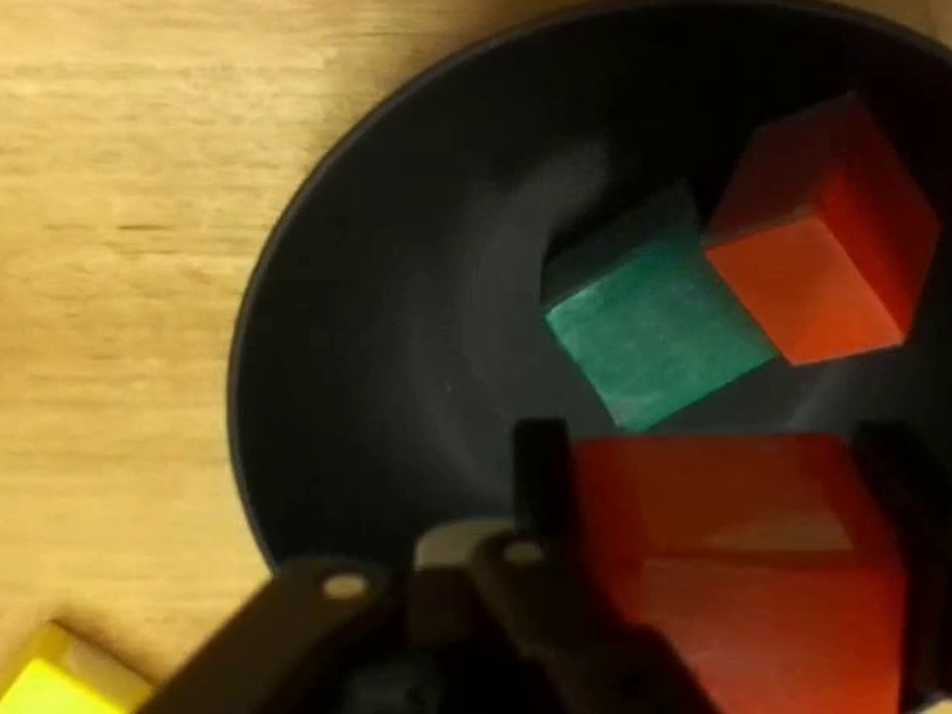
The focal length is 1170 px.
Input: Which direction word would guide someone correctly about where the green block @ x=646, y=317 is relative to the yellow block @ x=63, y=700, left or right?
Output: right
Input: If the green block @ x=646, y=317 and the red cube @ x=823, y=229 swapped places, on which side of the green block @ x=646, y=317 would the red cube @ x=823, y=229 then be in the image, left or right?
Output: left
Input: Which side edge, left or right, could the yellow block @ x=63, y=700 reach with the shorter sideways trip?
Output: left
